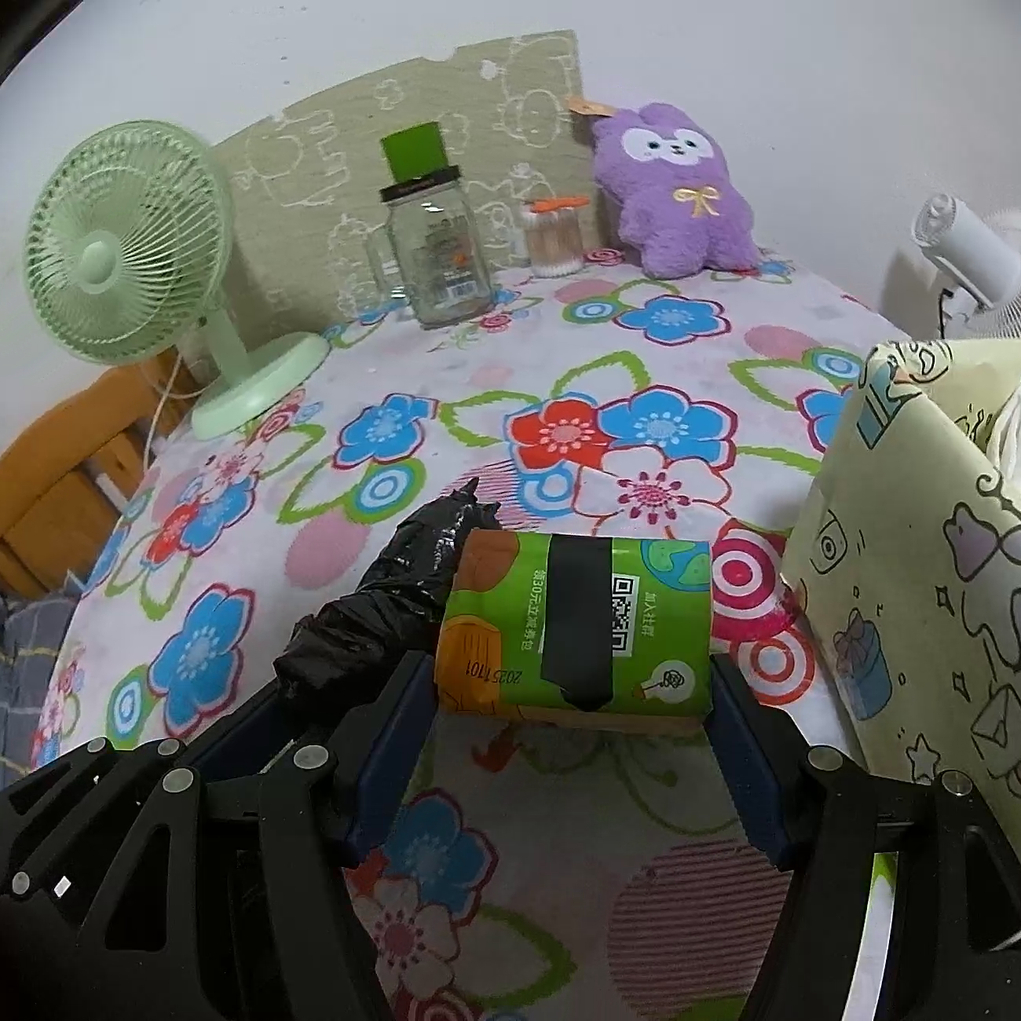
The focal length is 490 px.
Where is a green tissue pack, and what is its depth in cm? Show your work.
Location: (576, 625)
Endpoints: (443, 624), (709, 638)
Size in the image = sqrt((709 - 443)^2 + (638 - 624)^2) = 266 px
Physical size ≈ 6.7 cm
Distance from the camera = focal length * physical size / size in the image = 490 * 6.7 / 266 = 12.3 cm
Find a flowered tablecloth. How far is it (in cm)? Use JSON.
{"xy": [494, 409], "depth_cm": 27.7}
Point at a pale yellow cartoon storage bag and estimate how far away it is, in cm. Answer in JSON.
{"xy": [965, 598], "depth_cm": 6.6}
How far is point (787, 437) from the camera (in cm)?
21.9
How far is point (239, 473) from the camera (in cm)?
30.0
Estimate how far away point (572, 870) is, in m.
0.116
